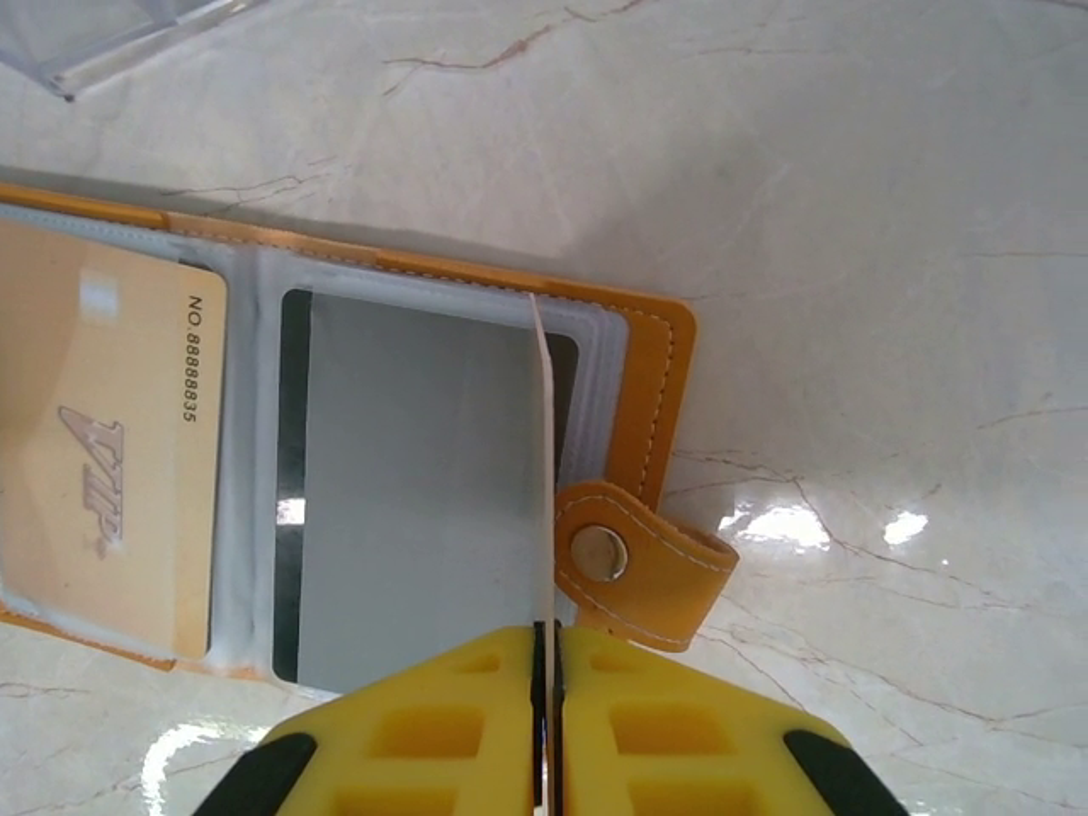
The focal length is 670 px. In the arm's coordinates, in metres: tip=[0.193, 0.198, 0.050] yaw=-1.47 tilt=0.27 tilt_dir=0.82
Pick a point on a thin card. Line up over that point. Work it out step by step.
Thin card: pixel (543, 459)
Where the gripper would land: (572, 575)
Offset right in the picture: about -0.006 m
Offset up in the picture: about 0.019 m
Picture right, in the arm's axes = (cos(yaw), sin(yaw)) = (cos(-1.47), sin(-1.47)) = (0.101, -0.995)
Picture up, in the arm's axes = (-sin(yaw), cos(yaw)) = (0.995, 0.101)
Move = offset right * picture right + offset up * picture up = -0.006 * (0.101, -0.995) + 0.019 * (0.995, 0.101) = (0.018, 0.008) m
Goal = tip + move = (0.193, 0.198) + (0.018, 0.008) = (0.211, 0.206) m
Distance to move = sqrt(0.018^2 + 0.008^2) = 0.01970 m
Lined up to begin with (within 0.02 m)? 0.01970 < 0.02, so yes
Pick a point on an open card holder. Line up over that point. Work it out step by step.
Open card holder: pixel (657, 368)
Where the gripper would land: (572, 575)
Offset right in the picture: about 0.014 m
Offset up in the picture: about 0.035 m
Picture right, in the arm's axes = (cos(yaw), sin(yaw)) = (cos(-1.47), sin(-1.47)) = (0.101, -0.995)
Picture up, in the arm's axes = (-sin(yaw), cos(yaw)) = (0.995, 0.101)
Move = offset right * picture right + offset up * picture up = 0.014 * (0.101, -0.995) + 0.035 * (0.995, 0.101) = (0.036, -0.010) m
Goal = tip + move = (0.193, 0.198) + (0.036, -0.010) = (0.229, 0.188) m
Distance to move = sqrt(0.036^2 + (-0.010)^2) = 0.037 m
Lined up to begin with (within 0.02 m)? 0.037 >= 0.02, so no
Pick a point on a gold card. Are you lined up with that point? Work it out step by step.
Gold card: pixel (107, 447)
Where the gripper would land: (572, 575)
Offset right in the picture: about -0.098 m
Offset up in the picture: about 0.017 m
Picture right, in the arm's axes = (cos(yaw), sin(yaw)) = (cos(-1.47), sin(-1.47)) = (0.101, -0.995)
Picture up, in the arm's axes = (-sin(yaw), cos(yaw)) = (0.995, 0.101)
Move = offset right * picture right + offset up * picture up = -0.098 * (0.101, -0.995) + 0.017 * (0.995, 0.101) = (0.007, 0.099) m
Goal = tip + move = (0.193, 0.198) + (0.007, 0.099) = (0.200, 0.297) m
Distance to move = sqrt(0.007^2 + 0.099^2) = 0.099 m
Lined up (within 0.02 m)? 0.099 >= 0.02, so no
